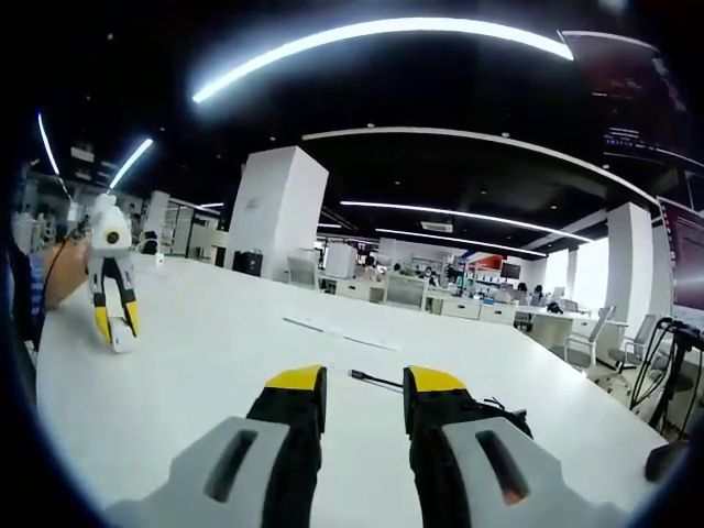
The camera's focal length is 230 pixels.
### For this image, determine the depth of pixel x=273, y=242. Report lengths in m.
Approximately 3.009m.

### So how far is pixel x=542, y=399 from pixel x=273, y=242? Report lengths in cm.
Best guess: 321.2cm.

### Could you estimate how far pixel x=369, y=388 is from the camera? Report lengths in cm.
Somewhere near 28.7cm.

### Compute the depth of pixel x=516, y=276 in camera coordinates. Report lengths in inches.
Close to 181.1in.

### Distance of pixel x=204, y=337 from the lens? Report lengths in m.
Roughly 0.318m.

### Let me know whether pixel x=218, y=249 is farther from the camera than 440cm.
no

